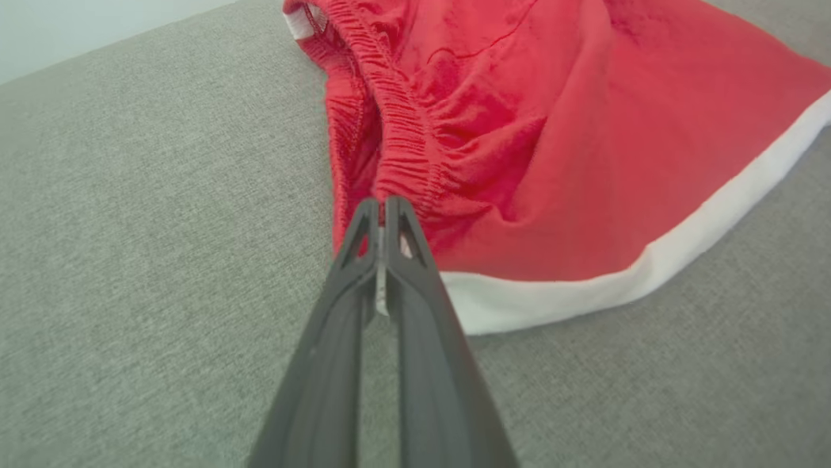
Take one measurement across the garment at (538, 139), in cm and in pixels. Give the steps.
Real size ≈ 24.4 cm
Edges: (286, 0), (717, 238)
Apparent size = √((717 - 286)² + (238 - 0)²) = 492 px
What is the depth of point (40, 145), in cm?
20.8
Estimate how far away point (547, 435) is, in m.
0.119
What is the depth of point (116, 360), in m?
0.133
